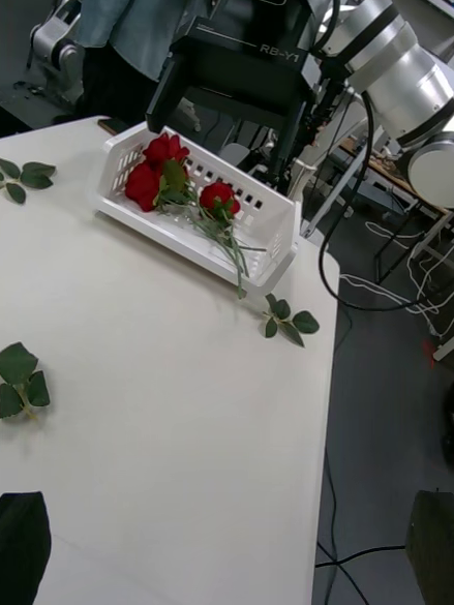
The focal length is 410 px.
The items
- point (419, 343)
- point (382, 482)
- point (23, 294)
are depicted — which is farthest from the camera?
point (419, 343)

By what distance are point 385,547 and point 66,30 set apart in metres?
2.458

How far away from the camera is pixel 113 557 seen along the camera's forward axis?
0.355m

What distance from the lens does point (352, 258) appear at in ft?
10.476

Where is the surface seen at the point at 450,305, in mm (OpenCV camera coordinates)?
(1801, 25, 3236)

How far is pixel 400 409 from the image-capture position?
208.2 cm

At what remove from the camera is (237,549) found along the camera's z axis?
41.0cm

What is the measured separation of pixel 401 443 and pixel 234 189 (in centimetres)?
158.6

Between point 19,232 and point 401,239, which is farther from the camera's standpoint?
point 401,239

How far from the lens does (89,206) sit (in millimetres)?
721

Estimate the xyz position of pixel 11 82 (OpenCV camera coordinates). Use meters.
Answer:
(-1.377, -1.414, 2.583)

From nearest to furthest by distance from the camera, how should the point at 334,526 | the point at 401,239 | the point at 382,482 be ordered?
the point at 334,526
the point at 382,482
the point at 401,239

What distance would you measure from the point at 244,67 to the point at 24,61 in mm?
3346

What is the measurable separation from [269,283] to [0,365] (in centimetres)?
43.9

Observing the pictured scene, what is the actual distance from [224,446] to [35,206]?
476mm

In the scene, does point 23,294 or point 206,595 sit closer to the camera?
point 206,595

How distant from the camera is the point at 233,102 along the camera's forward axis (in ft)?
1.098

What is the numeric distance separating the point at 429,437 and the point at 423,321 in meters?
1.205

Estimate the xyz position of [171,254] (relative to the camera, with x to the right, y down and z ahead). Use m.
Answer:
(-0.100, -0.086, 0.732)

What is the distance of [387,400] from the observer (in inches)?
82.21

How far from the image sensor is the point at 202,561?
1.270 feet

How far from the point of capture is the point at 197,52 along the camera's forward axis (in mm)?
307

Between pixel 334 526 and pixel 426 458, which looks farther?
pixel 426 458
